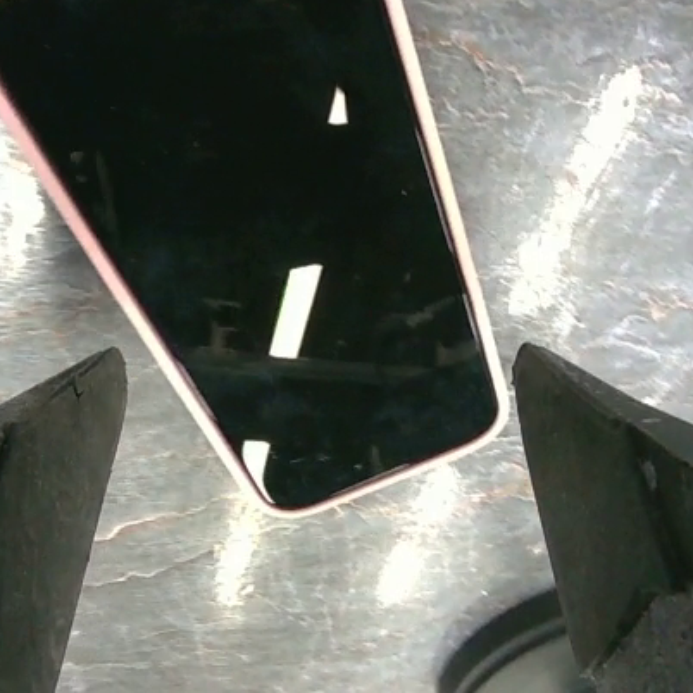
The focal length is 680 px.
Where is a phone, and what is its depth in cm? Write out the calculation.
Position in the image: (240, 183)
Edge pixels: (90, 259), (434, 122)
Apparent size = √((434 - 90)² + (259 - 122)²) = 370 px
Physical size ≈ 7.9 cm
Distance from the camera = focal length · physical size / apparent size = 680 · 7.9 / 370 = 14.5 cm
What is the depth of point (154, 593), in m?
0.215
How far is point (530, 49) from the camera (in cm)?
14.4
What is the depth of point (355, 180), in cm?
14.5
